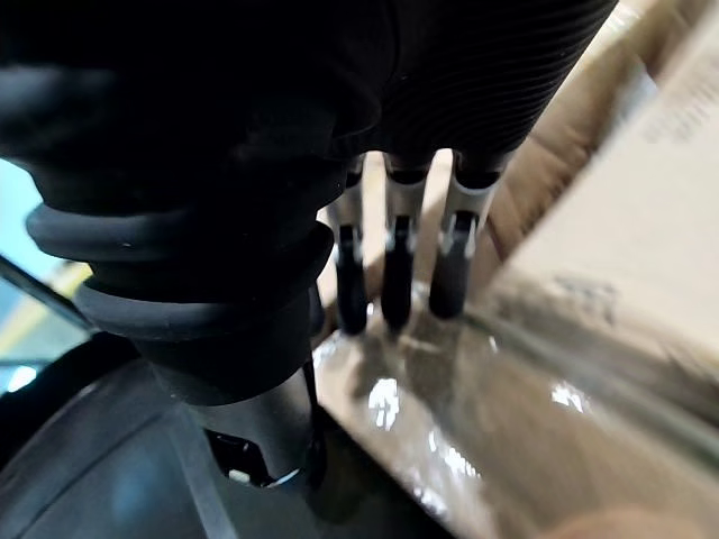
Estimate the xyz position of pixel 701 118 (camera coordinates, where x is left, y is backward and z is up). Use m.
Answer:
(-0.153, -0.142, 0.072)

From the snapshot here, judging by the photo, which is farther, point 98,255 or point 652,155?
point 652,155

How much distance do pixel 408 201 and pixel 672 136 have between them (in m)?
0.132

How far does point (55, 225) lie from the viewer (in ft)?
0.166

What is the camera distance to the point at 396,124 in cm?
7.5

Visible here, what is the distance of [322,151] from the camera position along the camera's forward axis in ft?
0.187

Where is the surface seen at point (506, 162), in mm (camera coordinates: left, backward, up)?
(-42, -92, 33)

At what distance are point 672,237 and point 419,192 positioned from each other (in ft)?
0.440

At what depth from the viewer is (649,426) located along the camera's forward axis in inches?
5.52

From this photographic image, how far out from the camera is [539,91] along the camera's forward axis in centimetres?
6.6

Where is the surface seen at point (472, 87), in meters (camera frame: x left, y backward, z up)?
(-0.022, -0.062, 0.036)

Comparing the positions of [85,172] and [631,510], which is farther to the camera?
[631,510]

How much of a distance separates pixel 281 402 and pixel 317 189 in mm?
57

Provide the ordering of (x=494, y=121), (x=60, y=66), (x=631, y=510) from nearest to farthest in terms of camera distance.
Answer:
(x=60, y=66) → (x=494, y=121) → (x=631, y=510)

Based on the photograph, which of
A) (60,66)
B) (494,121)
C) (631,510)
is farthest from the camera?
(631,510)

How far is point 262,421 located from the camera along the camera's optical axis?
0.088m

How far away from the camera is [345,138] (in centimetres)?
6.3

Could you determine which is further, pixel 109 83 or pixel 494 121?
pixel 494 121

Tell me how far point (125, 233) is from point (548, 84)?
80mm

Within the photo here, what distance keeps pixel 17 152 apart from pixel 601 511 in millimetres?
202

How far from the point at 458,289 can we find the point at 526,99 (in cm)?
8.9

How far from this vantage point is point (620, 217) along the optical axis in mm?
174

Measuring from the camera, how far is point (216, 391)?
79 millimetres
